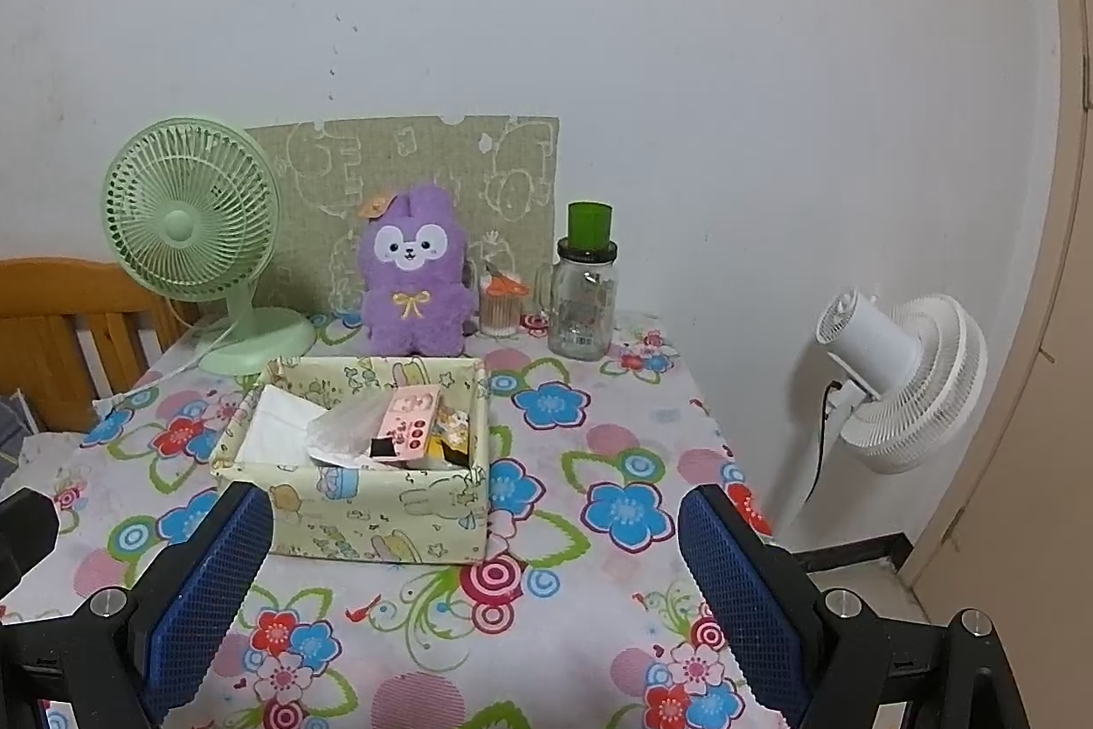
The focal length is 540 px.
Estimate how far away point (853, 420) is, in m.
0.665
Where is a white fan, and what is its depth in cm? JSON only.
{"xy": [916, 363], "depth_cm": 57.8}
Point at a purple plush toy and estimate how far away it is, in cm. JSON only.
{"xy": [417, 304], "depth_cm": 65.0}
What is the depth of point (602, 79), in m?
0.639
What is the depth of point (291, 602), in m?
0.350
